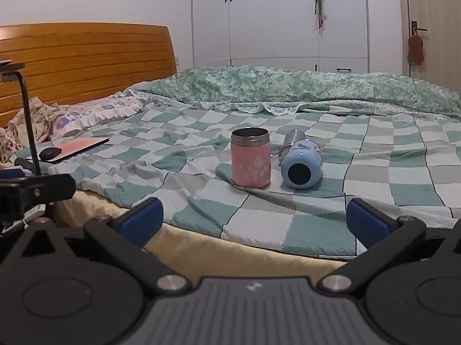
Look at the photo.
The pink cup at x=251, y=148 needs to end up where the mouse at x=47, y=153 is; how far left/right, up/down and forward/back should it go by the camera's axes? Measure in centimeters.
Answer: 64.4 cm to the left, 3.5 cm down, 16.3 cm forward
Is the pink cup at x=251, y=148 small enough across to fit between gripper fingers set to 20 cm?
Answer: yes
